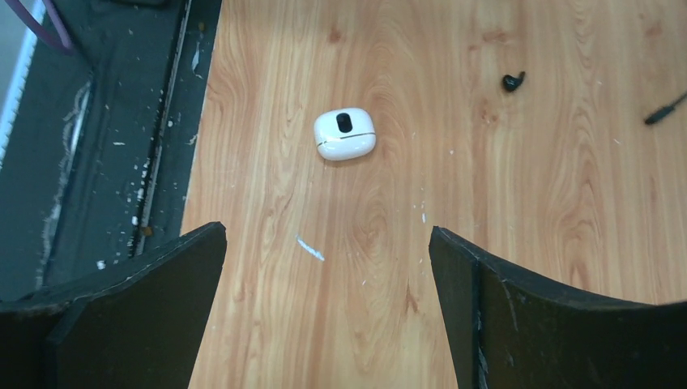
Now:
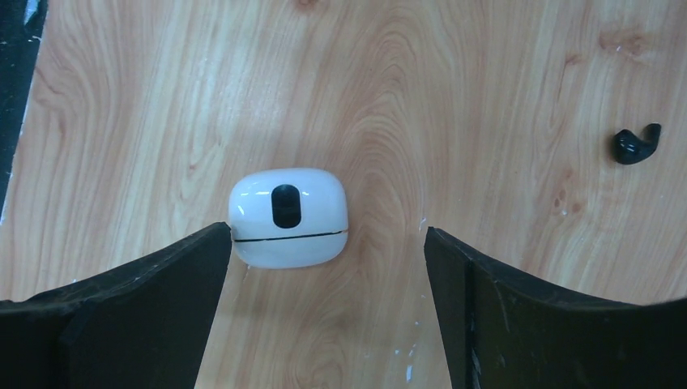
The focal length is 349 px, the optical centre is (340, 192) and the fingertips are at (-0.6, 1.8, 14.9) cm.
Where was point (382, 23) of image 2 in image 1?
[373, 43]
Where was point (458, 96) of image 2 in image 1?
[419, 72]
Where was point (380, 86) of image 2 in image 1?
[378, 71]
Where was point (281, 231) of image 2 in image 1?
[343, 134]
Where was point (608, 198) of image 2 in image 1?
[510, 111]
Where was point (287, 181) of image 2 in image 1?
[342, 112]
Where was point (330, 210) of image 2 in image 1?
[365, 123]
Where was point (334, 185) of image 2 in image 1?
[364, 113]
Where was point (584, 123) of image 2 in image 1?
[487, 77]
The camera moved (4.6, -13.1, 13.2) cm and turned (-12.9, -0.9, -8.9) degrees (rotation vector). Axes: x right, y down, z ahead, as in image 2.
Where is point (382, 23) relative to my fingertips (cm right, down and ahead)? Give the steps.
In image 1: (373, 43)
Lens distortion: small
With the camera's turn undone = (373, 43) rotated by (12.9, 0.9, 8.9) degrees = (416, -53)
Parallax in y = -53 - 23 = -76 px
Pixels from centre = -53 - 192 = -245 px
Depth = (focal length × move down - pixels from centre × move ahead) / parallax = (349 × (-13.1) - (-245) × 13.2) / (-76) = (-4571.9 - (-3234)) / (-76) = -1337.9 / (-76) = 17.6 cm
Right of the camera = (x - centre x) × depth / focal length = (382 - 340) × 17.6 / 349 = 2.1 cm
Down from the camera = (y - centre y) × depth / focal length = (23 - 192) × 17.6 / 349 = -8.5 cm
Offset = (right, down, depth) - fingertips = (2.1, -8.5, 17.6) - (-0.6, 1.8, 14.9) = (2.7, -10.3, 2.7) cm
If I closed now, would that point be between the fingertips? no
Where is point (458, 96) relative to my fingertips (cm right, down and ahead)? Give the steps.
In image 1: (419, 72)
Lens distortion: small
With the camera's turn undone = (419, 72) rotated by (12.9, 0.9, 8.9) degrees = (460, -9)
Parallax in y = -9 - 96 = -105 px
Pixels from centre = -9 - 192 = -201 px
Depth = (focal length × move down - pixels from centre × move ahead) / parallax = (349 × (-13.1) - (-201) × 13.2) / (-105) = (-4571.9 - (-2653.2)) / (-105) = -1918.7 / (-105) = 18.3 cm
Right of the camera = (x - centre x) × depth / focal length = (458 - 340) × 18.3 / 349 = 6.2 cm
Down from the camera = (y - centre y) × depth / focal length = (96 - 192) × 18.3 / 349 = -5.0 cm
Offset = (right, down, depth) - fingertips = (6.2, -5.0, 18.3) - (-0.6, 1.8, 14.9) = (6.8, -6.8, 3.4) cm
If I closed now, would that point be between the fingertips? no
